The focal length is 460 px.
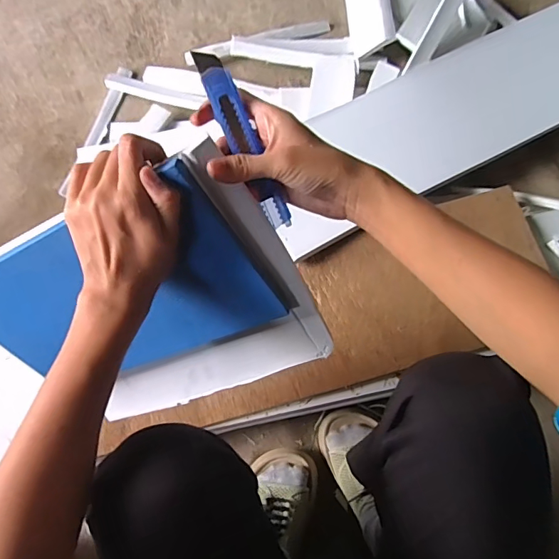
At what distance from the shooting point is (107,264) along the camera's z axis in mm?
327

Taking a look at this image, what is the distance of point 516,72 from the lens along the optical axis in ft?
2.973

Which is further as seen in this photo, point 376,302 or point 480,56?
point 480,56

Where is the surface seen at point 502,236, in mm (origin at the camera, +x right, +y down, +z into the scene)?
(334, -61, 697)

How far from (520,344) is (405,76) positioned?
695mm

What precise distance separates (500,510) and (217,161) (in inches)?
13.18

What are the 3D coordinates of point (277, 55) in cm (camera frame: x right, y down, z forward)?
(-0.3, -40.2, 89.0)

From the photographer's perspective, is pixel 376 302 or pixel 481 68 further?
pixel 481 68

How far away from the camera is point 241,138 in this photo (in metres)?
0.361

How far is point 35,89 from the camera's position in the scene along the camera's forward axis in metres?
0.938

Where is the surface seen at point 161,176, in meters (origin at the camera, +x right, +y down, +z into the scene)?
(-0.078, -0.066, 0.314)

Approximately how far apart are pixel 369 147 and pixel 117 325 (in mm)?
706

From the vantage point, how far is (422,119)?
2.993ft

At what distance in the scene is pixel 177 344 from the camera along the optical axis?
0.447 m

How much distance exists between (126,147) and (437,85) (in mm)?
755

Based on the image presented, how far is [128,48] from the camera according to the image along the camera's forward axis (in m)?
0.965

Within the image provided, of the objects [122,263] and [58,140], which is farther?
[58,140]

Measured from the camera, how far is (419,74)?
0.877 metres

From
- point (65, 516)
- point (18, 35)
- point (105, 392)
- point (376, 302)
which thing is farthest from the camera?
point (18, 35)

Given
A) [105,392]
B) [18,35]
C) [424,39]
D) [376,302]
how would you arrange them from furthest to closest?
1. [18,35]
2. [424,39]
3. [376,302]
4. [105,392]

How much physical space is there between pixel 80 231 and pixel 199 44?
75.2 centimetres

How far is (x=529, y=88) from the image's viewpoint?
0.902 metres

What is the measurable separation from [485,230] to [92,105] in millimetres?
749
